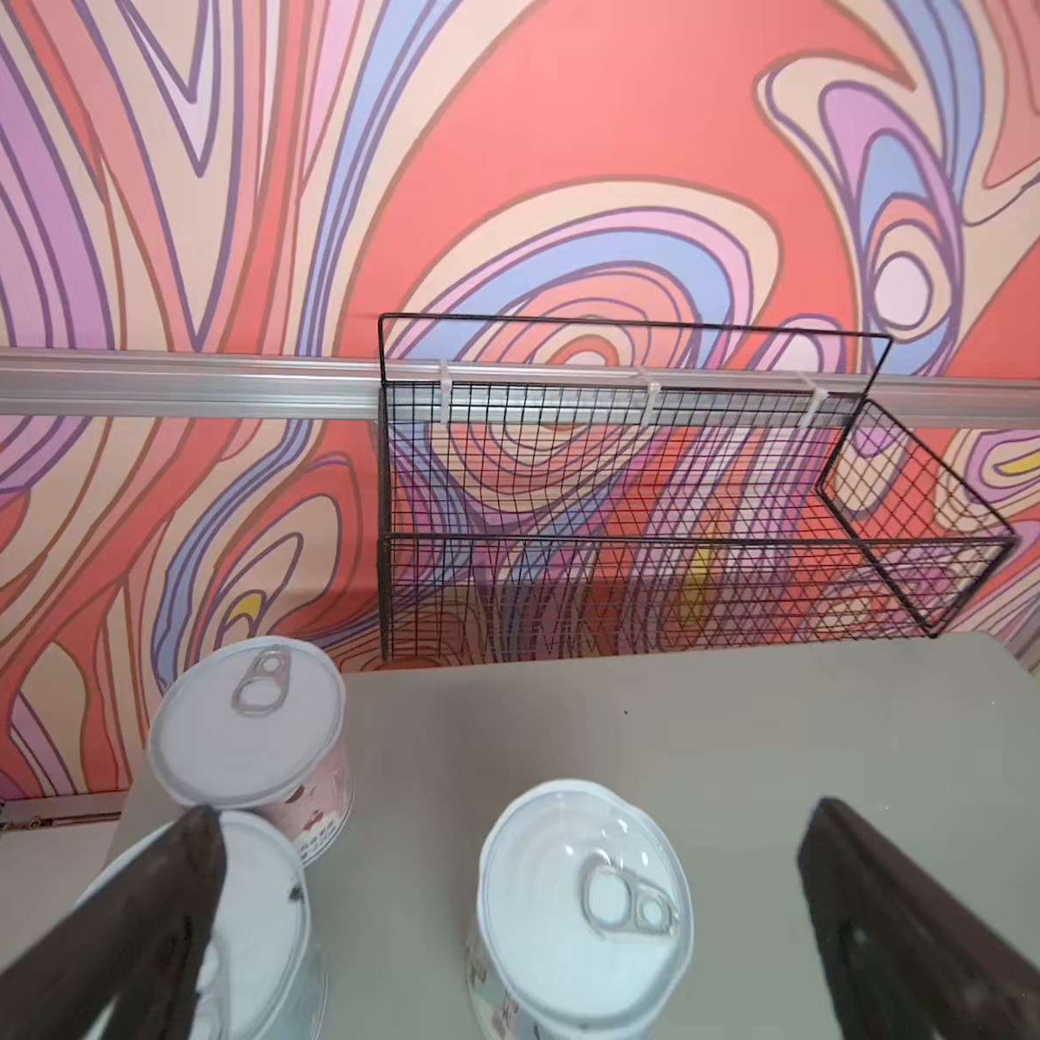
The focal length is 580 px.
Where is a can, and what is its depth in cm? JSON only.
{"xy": [581, 940], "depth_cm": 19.3}
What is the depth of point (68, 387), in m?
0.37
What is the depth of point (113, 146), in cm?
33.3
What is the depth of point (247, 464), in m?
0.46
